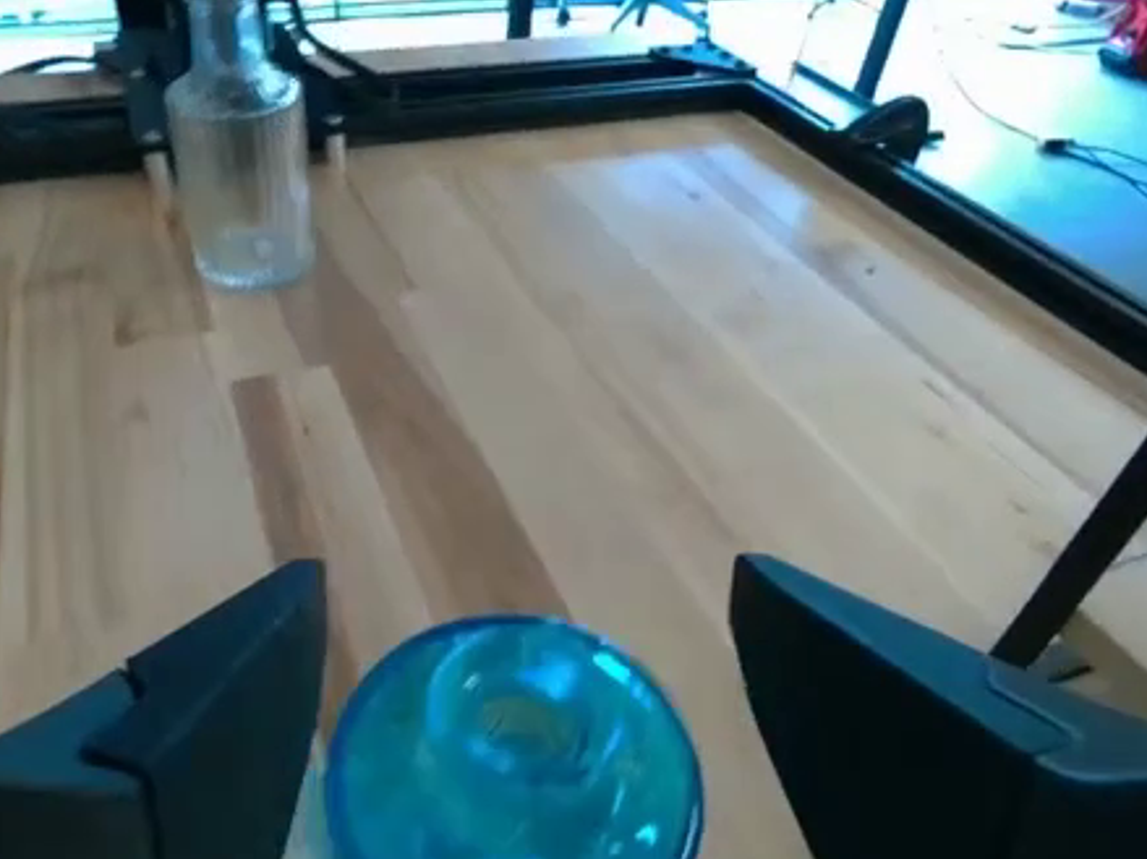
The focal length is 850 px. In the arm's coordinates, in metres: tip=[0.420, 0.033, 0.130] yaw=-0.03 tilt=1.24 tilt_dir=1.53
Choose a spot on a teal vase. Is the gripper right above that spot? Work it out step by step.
Teal vase: pixel (516, 758)
Where the gripper would land: (513, 805)
Offset right in the image ≈ 0.001 m
Offset up in the image ≈ 0.007 m
Image right, in the arm's axes = (cos(yaw), sin(yaw)) = (cos(-0.03), sin(-0.03)) = (1.000, -0.030)
Image up, in the arm's axes = (-sin(yaw), cos(yaw)) = (0.030, 1.000)
Move = offset right × image right + offset up × image up = 0.001 × (1.000, -0.030) + 0.007 × (0.030, 1.000) = (0.001, 0.007) m
Target = tip + move = (0.420, 0.033) + (0.001, 0.007) = (0.421, 0.040) m
Length of the move = √(0.001² + 0.007²) = 0.007 m
Lined up (within 0.02 m)? 0.007 < 0.02, so yes
